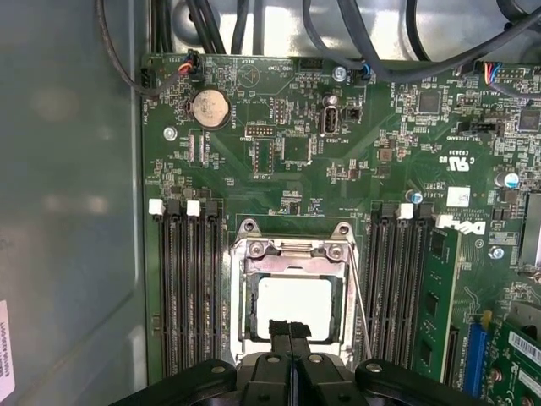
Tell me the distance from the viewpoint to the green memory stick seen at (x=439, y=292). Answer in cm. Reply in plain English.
Depth: 18.1 cm.
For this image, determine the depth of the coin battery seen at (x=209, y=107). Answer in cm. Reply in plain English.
That's 18.5 cm.
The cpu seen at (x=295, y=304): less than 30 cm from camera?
Yes
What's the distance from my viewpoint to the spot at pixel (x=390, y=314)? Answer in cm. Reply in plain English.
Looks like 20.5 cm.
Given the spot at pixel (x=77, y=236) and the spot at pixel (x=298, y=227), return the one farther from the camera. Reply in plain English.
Farther: the spot at pixel (x=298, y=227)
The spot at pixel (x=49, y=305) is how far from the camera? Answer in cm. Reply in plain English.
The camera is 12.0 cm from the spot at pixel (x=49, y=305).
